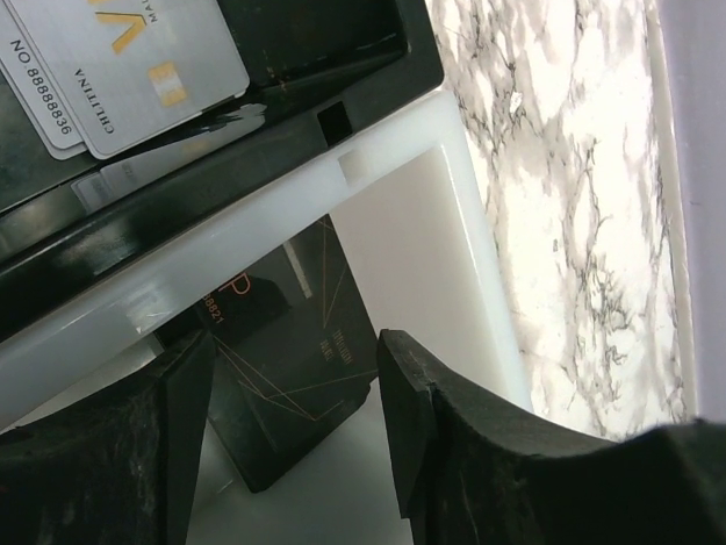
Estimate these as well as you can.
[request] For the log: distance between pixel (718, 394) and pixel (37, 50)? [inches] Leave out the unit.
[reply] 23.5
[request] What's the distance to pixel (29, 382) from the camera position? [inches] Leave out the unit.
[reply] 2.8
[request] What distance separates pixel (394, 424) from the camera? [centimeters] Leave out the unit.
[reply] 12.9
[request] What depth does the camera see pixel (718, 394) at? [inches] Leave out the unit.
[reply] 19.9
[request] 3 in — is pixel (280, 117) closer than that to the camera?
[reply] No
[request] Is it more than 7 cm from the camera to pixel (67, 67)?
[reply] Yes
